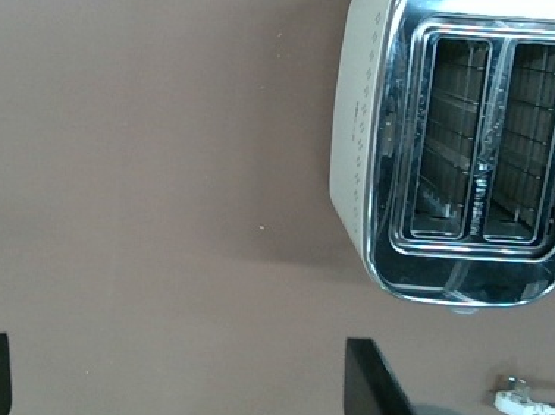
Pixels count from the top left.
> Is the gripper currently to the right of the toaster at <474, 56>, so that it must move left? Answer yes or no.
no
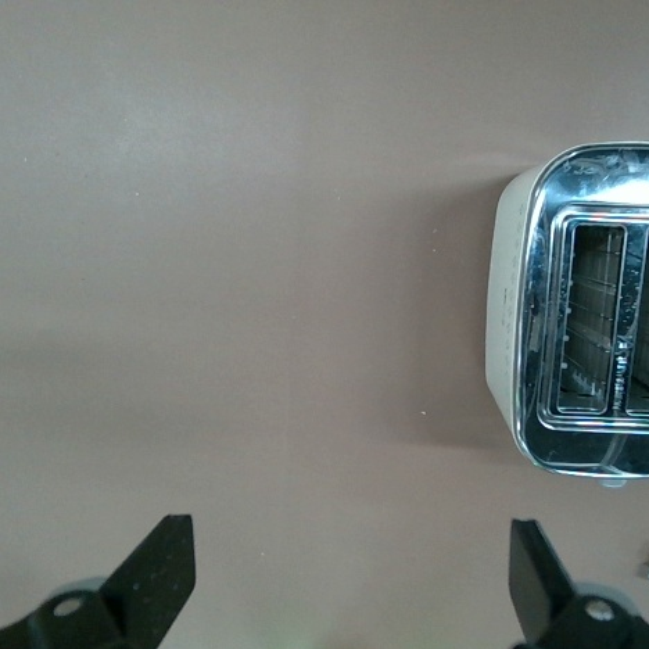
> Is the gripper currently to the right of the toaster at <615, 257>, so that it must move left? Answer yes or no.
no
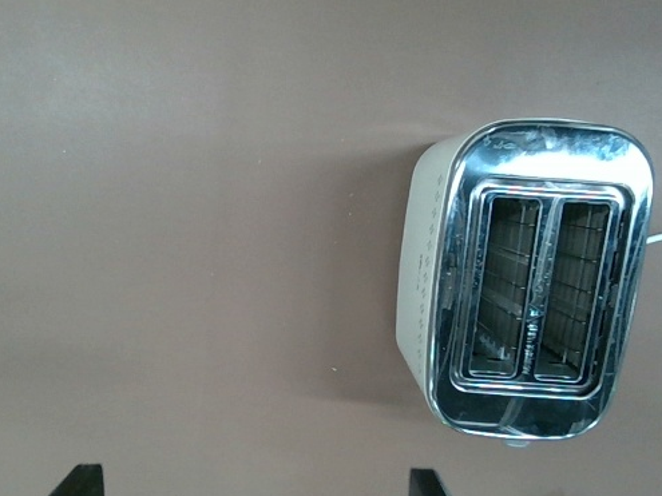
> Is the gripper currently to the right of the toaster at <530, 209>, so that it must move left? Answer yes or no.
no
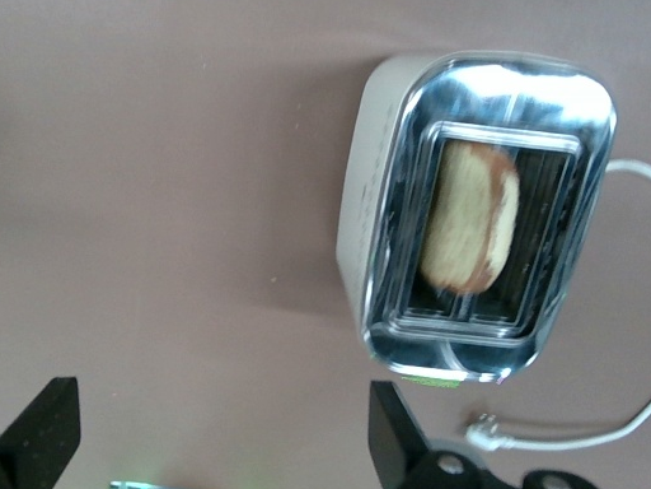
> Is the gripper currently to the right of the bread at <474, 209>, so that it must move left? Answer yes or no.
no
